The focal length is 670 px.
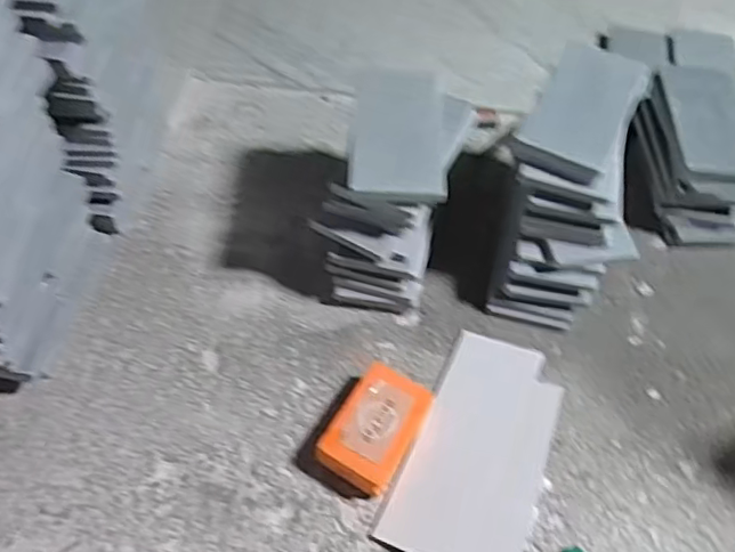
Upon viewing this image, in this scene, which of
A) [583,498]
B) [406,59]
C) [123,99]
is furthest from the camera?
[406,59]

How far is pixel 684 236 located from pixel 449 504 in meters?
0.39

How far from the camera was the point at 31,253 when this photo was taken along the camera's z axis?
0.53 m

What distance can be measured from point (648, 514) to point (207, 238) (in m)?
0.48

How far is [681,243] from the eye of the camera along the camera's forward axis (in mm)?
701

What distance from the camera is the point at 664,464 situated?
57.3 centimetres

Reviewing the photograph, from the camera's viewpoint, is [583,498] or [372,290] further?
[372,290]

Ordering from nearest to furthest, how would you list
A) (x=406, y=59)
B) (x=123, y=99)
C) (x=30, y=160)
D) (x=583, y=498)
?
(x=30, y=160), (x=583, y=498), (x=123, y=99), (x=406, y=59)

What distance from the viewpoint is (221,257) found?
0.68 meters

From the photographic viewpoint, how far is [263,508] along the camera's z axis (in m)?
0.53

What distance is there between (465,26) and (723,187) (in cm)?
41.6

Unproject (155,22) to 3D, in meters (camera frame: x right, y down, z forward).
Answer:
(-0.200, -0.240, 0.639)

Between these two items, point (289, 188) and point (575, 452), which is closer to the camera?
point (575, 452)

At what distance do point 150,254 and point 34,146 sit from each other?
0.19 meters

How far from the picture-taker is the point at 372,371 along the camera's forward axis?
576 mm

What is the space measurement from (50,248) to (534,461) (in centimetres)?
43.0

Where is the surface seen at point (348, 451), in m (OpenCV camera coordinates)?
(-0.015, 0.138, 0.531)

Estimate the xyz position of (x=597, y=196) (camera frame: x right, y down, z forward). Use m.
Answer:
(0.187, -0.065, 0.549)

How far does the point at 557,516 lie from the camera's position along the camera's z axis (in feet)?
1.77

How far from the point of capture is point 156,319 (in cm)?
63.3

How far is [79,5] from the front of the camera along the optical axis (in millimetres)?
517

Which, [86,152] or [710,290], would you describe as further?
[710,290]

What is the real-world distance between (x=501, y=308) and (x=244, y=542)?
30.8cm
